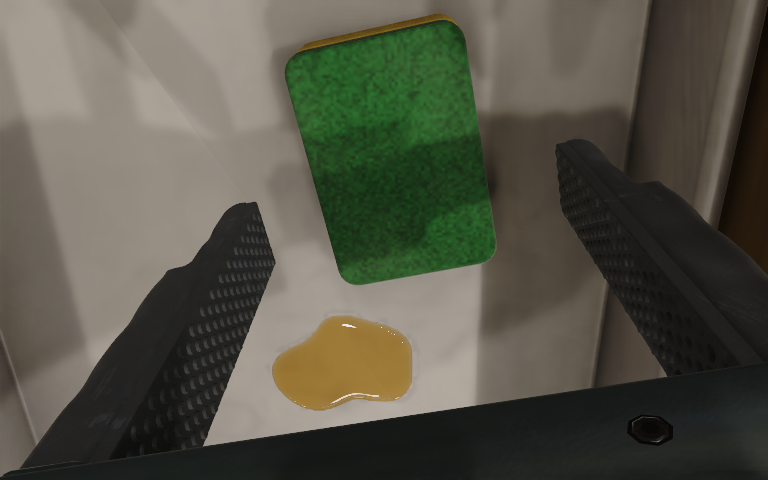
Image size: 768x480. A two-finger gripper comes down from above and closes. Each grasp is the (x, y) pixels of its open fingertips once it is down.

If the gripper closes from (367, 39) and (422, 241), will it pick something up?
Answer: No

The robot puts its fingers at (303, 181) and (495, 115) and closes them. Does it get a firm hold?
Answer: Yes

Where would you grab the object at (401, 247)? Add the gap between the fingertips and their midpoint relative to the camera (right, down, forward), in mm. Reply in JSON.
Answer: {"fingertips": [[293, 168], [503, 125]], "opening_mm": 88, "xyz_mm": [5, -38, 254]}

